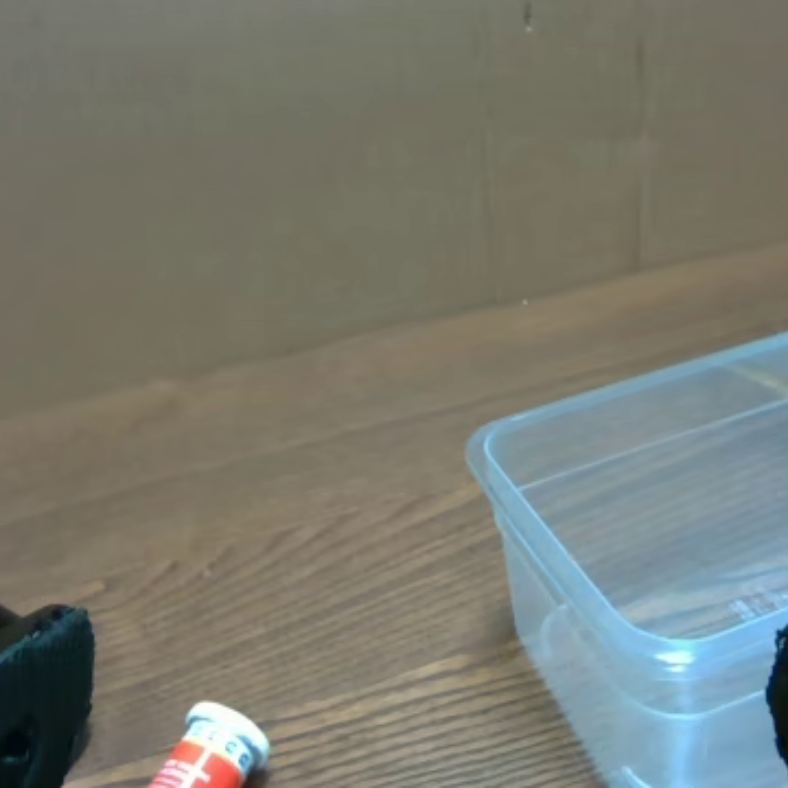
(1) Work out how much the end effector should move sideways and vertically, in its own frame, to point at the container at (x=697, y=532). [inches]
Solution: Shift 5.3in to the right and 5.7in down.
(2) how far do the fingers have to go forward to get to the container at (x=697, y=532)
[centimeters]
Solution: 21.9cm ahead.
